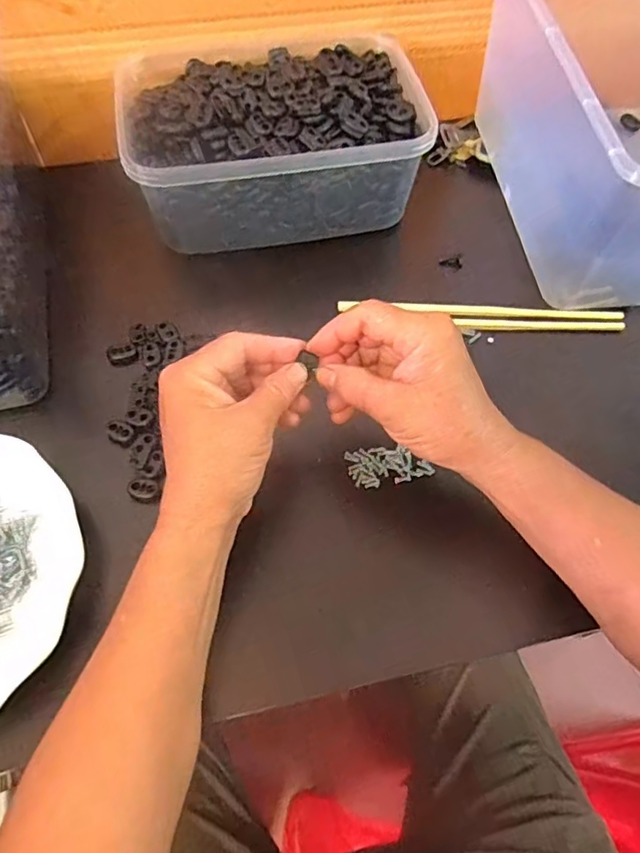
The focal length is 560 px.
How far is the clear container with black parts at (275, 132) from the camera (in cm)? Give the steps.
Endpoints: (118, 156), (438, 121)
Physical size ≈ 27.3 cm
Apparent size = √((438 − 118)² + (156 − 121)²) = 322 px
Distance from the camera = focal length × physical size ÷ apparent size = 560 × 27.3 ÷ 322 = 47.5 cm
